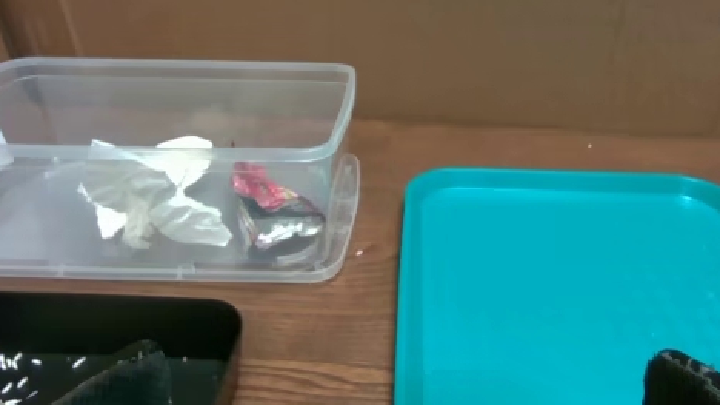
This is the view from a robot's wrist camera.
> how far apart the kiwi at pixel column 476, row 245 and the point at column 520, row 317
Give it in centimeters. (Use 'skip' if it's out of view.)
skip
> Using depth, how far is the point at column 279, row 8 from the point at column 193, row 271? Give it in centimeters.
32.9 cm
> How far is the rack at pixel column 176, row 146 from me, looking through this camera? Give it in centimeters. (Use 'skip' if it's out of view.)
skip
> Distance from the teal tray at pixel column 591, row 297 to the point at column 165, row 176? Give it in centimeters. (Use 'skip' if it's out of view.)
30.2 cm
